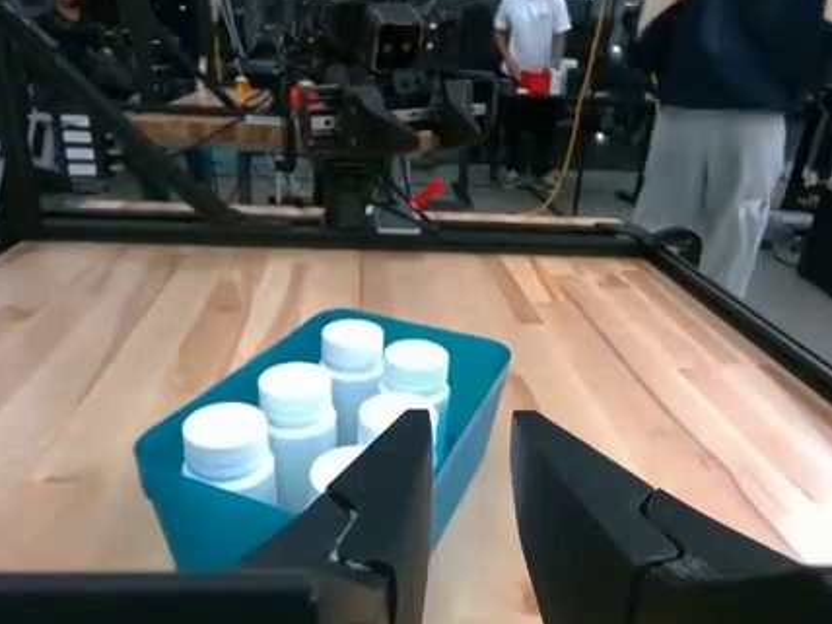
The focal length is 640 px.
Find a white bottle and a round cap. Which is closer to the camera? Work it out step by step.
White bottle: pixel (230, 463), depth ≈ 26.2 cm
Round cap: pixel (416, 358), depth ≈ 29.2 cm
Depths: 26.2 < 29.2
Closer: white bottle
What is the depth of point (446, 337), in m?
0.385
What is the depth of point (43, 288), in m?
0.577
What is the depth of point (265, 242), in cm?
72.8
